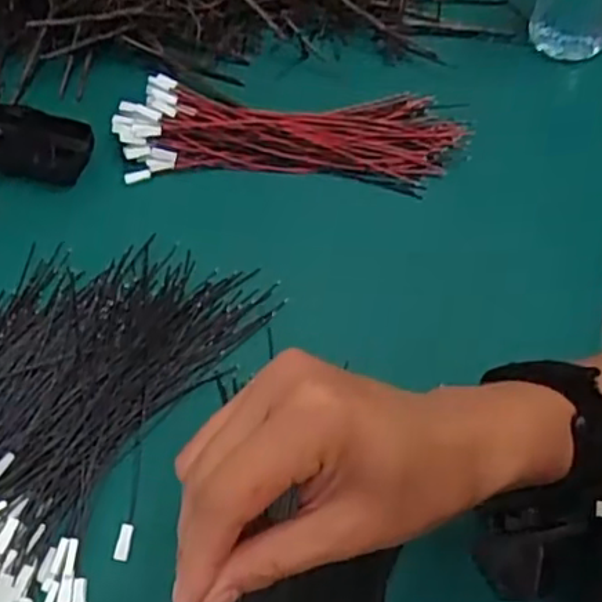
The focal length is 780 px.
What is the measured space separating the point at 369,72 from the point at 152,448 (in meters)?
0.383

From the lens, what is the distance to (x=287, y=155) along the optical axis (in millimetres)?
605

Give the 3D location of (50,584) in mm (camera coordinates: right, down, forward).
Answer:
(-134, 152, 399)

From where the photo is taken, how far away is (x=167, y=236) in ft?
1.877

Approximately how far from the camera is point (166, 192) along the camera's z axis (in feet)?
1.945

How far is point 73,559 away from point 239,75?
43.3 cm

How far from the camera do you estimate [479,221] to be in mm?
607

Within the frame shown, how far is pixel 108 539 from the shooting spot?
16.38 inches

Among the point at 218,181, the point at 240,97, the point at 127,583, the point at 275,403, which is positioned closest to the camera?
the point at 275,403

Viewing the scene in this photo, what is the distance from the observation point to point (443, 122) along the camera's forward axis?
623mm

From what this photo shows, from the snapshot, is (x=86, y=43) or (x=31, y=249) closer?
(x=31, y=249)

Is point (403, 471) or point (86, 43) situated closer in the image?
point (403, 471)

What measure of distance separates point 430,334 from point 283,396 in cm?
39.3

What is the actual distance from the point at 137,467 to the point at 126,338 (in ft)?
0.297

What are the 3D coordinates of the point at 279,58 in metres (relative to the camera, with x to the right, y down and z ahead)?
(-0.020, -0.205, 0.681)

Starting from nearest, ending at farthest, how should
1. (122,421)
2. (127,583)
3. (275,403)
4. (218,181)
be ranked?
(275,403) < (127,583) < (122,421) < (218,181)

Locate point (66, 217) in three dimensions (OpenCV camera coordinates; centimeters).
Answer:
(-17.2, -6.1, 56.4)

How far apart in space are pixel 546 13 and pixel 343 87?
17.8cm

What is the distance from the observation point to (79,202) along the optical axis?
575 millimetres

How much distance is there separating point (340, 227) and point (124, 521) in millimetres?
276

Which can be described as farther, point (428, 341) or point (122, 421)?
point (428, 341)

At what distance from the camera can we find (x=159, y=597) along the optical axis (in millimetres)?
407

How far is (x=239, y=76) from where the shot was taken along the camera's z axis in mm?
675
